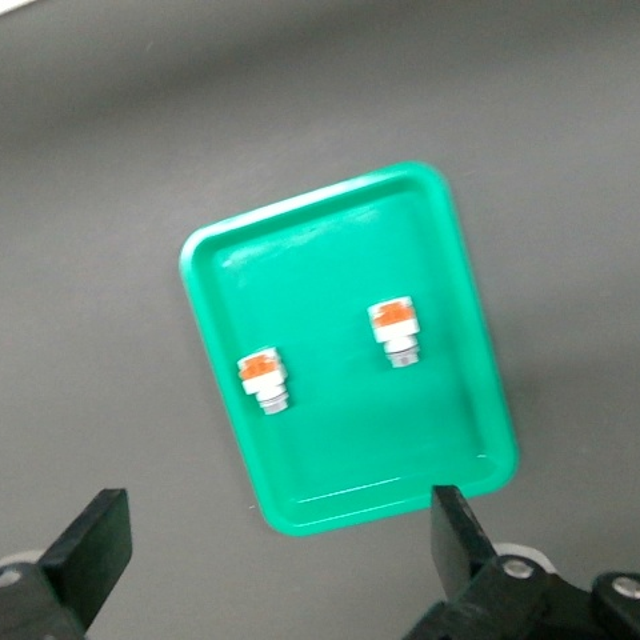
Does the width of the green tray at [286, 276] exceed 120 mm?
Yes.

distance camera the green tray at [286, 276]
0.525 m.

